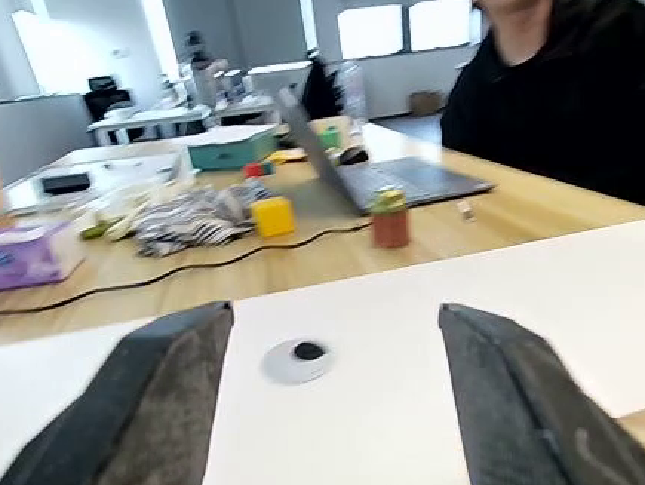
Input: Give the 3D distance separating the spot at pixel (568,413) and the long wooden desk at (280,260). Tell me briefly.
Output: About 53.3 cm, straight-line.
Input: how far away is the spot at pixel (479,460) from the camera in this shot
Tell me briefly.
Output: Estimated at 7.7 cm.
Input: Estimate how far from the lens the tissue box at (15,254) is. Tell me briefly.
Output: The tissue box at (15,254) sits about 59.9 cm away.
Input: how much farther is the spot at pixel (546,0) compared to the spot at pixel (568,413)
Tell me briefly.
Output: Roughly 82.5 cm.
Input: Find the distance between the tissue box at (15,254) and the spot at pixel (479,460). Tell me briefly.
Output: Around 67.9 cm.
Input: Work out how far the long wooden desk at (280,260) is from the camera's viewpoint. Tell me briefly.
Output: It's about 58.4 cm away.
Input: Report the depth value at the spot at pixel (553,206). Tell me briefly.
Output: I'd estimate 63.8 cm.
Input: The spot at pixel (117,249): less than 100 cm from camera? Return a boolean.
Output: True
